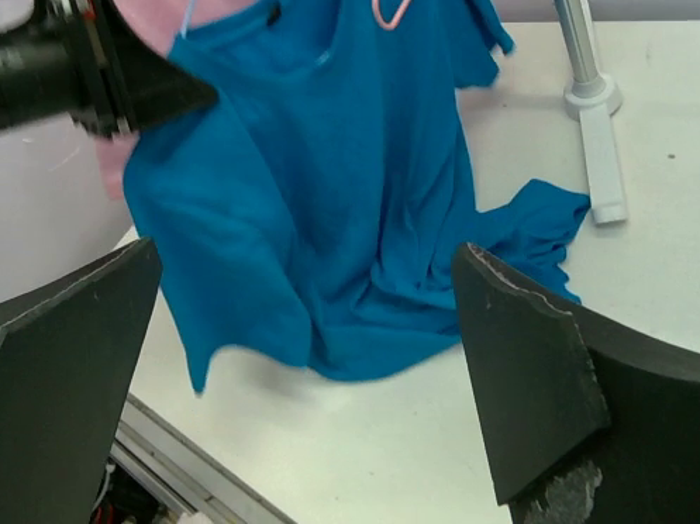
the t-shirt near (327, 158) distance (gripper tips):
0.360 metres
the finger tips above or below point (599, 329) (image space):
above
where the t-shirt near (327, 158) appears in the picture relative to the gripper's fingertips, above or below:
above
